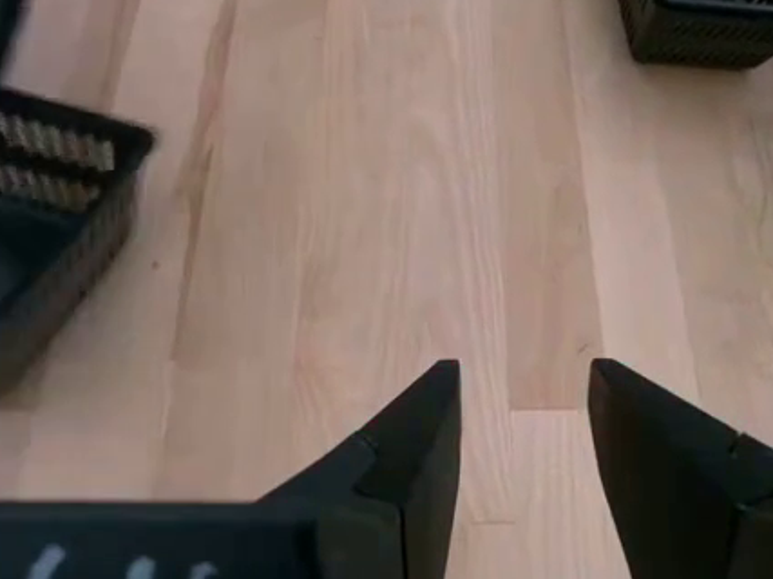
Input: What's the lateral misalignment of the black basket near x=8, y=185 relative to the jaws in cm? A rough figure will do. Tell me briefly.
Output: For the black basket near x=8, y=185: 20 cm to the left.
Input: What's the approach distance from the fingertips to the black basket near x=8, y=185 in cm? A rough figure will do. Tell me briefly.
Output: 14 cm or so.
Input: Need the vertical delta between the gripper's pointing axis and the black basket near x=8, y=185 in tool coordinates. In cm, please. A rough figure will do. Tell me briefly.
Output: That's 1 cm up, gripper frame.
